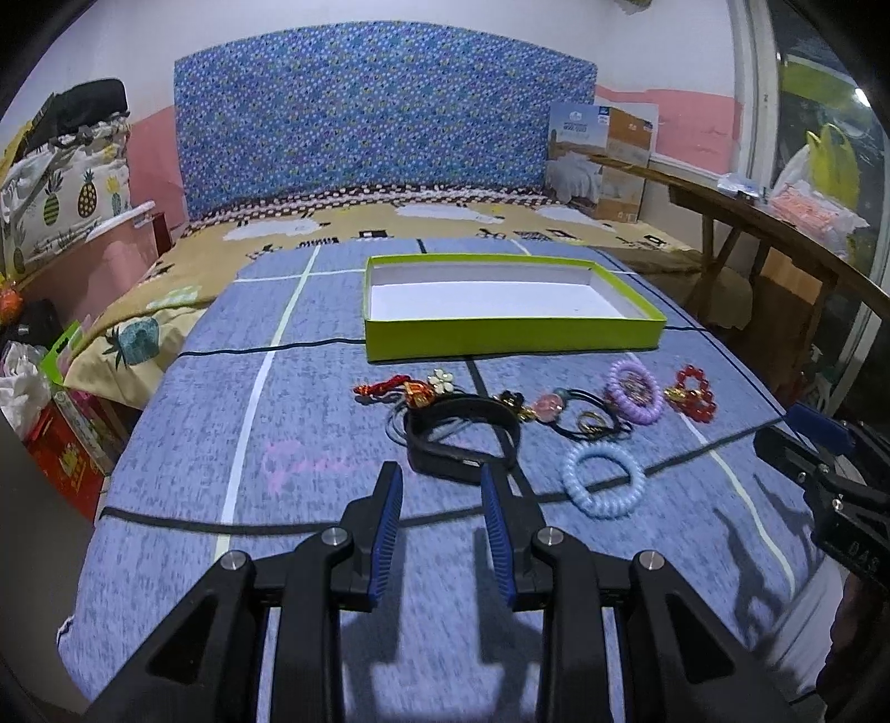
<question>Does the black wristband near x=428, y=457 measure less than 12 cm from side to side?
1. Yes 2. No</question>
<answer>1</answer>
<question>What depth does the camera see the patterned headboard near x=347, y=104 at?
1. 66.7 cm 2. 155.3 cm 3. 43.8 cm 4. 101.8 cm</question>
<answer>4</answer>
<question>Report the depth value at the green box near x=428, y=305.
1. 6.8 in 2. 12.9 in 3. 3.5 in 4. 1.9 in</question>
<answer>2</answer>
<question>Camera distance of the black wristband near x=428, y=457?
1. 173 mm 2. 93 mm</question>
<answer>1</answer>
